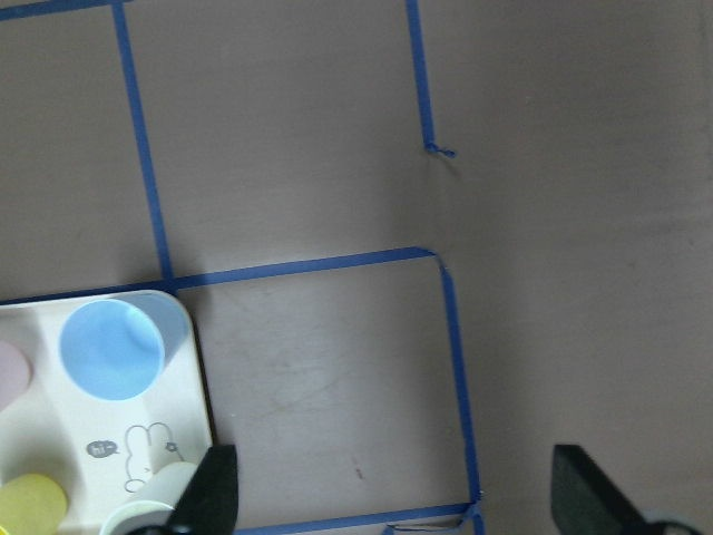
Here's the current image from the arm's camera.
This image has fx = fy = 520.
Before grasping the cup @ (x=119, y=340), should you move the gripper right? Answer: no
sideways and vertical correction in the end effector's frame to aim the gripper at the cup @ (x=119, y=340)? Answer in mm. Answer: 219 mm left / 35 mm down
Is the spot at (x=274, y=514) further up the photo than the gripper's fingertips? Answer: no
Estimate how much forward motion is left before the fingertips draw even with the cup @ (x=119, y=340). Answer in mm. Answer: approximately 276 mm
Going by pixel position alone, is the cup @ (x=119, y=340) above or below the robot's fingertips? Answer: above
